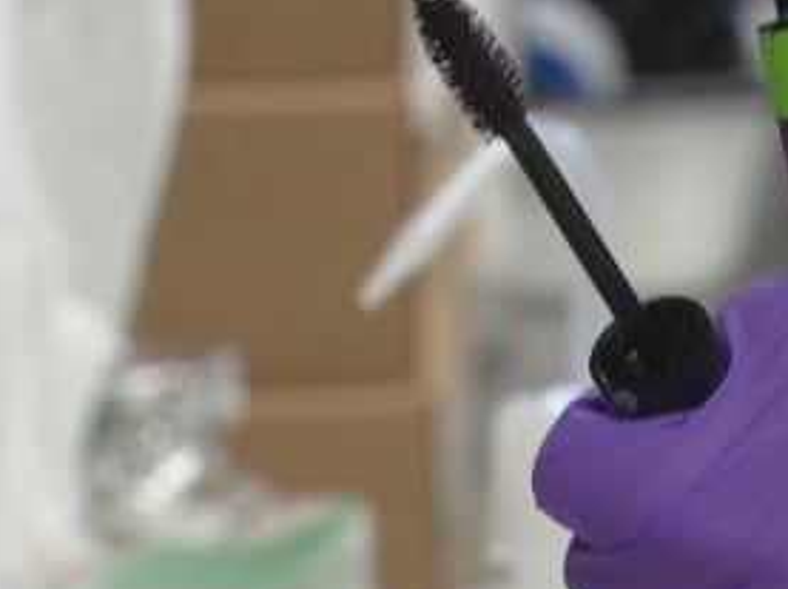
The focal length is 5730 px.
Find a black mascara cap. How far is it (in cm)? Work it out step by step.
Pixel: (661, 359)
Opposite edges: (598, 385), (721, 337)
Span in pixels = √((721 - 598)² + (385 - 337)²) = 132 px
True span ≈ 2.0 cm
Distance from the camera = focal length · true span / span in pixels = 5730 · 2.0 / 132 = 86.8 cm
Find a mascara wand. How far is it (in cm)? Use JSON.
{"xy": [641, 328], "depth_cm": 85.1}
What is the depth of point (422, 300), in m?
1.456
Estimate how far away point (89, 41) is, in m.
1.244
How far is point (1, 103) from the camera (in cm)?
118.9
